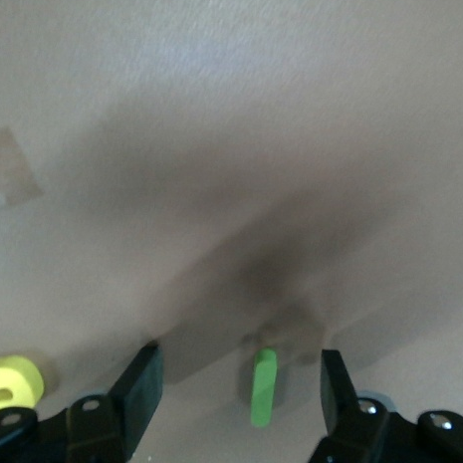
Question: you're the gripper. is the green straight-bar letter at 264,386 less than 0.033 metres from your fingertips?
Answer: Yes.

